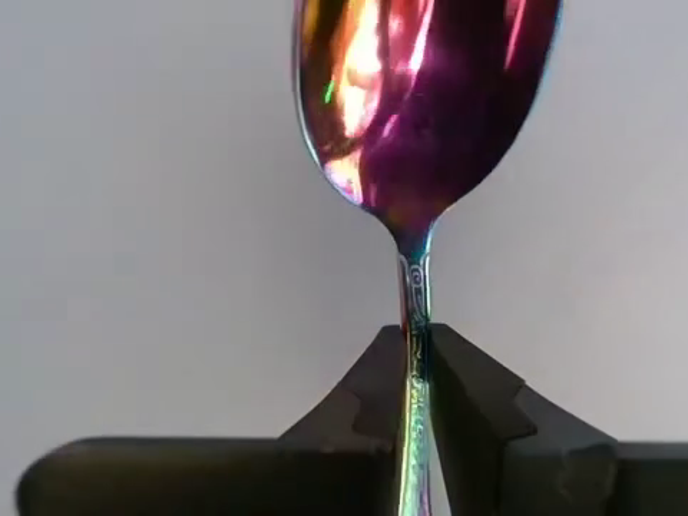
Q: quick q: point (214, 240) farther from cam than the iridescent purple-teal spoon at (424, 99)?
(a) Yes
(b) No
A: a
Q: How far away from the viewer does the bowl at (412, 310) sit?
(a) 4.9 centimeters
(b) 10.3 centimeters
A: b
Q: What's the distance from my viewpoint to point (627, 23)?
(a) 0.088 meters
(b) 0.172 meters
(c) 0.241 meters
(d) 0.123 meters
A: d
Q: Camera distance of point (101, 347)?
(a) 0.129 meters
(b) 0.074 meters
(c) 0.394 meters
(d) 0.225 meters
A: a
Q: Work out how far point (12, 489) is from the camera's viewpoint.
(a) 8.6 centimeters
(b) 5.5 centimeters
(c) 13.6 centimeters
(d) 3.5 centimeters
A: c
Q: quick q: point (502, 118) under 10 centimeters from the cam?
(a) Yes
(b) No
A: a
